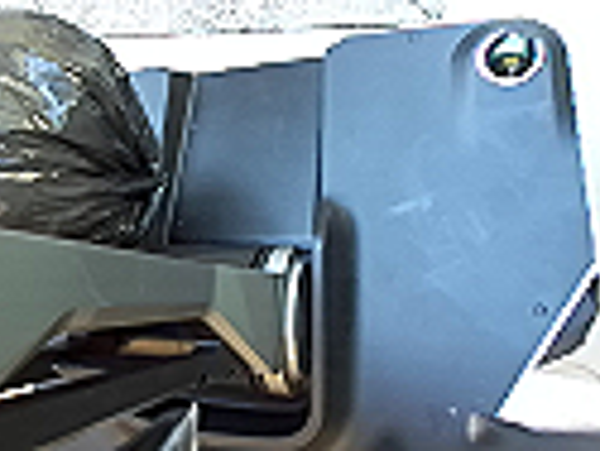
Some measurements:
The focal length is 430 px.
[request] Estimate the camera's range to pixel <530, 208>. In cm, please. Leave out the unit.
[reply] 39.2
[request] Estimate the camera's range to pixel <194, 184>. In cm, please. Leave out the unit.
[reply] 55.8
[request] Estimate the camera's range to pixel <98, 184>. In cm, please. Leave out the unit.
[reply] 32.0
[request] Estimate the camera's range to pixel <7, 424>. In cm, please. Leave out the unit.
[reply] 13.5
